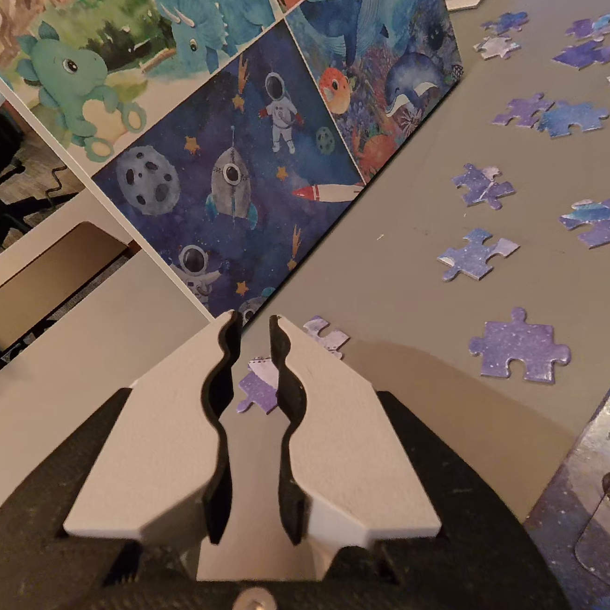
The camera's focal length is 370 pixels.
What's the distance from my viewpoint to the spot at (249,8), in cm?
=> Looks like 22.4 centimeters.
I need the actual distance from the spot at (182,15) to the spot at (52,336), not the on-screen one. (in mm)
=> Estimated: 224 millimeters.
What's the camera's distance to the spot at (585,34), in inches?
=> About 13.8 inches.
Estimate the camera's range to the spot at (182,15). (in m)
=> Roughly 0.199 meters.
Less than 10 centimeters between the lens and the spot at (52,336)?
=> No
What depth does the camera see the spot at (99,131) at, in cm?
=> Estimated at 17.3 centimeters.
